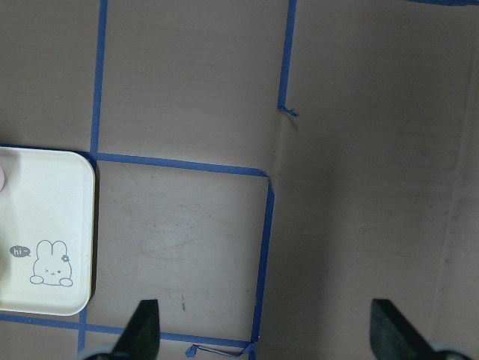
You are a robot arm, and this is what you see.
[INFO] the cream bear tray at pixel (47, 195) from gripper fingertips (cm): 41.2
